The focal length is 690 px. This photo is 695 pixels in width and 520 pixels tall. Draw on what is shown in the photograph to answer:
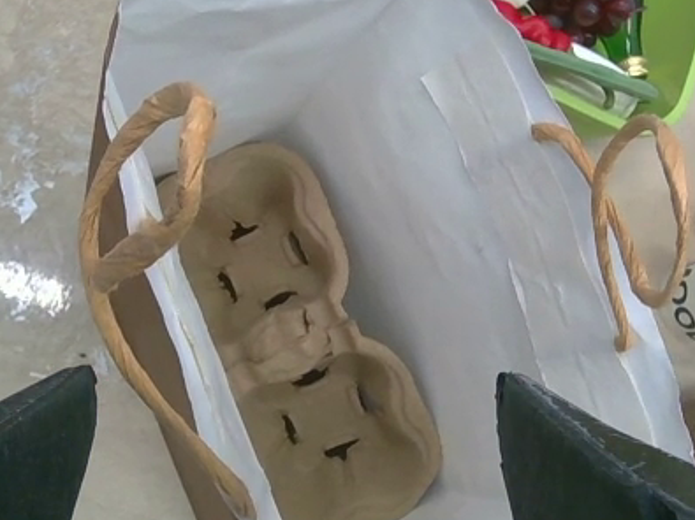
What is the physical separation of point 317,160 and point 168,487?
21.3cm

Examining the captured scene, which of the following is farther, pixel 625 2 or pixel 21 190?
pixel 625 2

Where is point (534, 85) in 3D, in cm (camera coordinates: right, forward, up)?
(5.9, 22.1, 5.6)

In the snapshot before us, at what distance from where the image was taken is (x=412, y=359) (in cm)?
34.4

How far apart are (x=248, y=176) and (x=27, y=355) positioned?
0.548 ft

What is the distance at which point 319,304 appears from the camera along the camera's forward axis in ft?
1.117

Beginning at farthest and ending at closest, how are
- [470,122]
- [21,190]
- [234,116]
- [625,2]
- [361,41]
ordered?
1. [625,2]
2. [21,190]
3. [234,116]
4. [361,41]
5. [470,122]

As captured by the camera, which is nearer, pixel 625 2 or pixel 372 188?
pixel 372 188

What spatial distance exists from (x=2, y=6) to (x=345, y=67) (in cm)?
26.2

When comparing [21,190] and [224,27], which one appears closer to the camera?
[224,27]

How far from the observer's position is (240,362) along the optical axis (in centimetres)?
34.3

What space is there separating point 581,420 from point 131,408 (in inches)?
13.43

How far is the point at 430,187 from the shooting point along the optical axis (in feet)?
0.931

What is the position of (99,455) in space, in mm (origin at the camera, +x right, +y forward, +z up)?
(-144, 391, -114)

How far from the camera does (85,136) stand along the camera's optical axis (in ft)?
1.394

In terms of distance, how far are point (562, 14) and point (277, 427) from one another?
1.203 ft

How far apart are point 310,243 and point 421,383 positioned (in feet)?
0.296

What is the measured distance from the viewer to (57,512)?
0.405ft

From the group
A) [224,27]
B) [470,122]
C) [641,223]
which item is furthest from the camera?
[641,223]

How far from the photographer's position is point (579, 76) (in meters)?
0.468

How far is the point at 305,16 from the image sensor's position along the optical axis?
23.2 centimetres

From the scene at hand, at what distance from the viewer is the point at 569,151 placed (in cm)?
20.9

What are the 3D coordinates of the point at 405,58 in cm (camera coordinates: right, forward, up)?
(2.2, 25.9, 7.6)
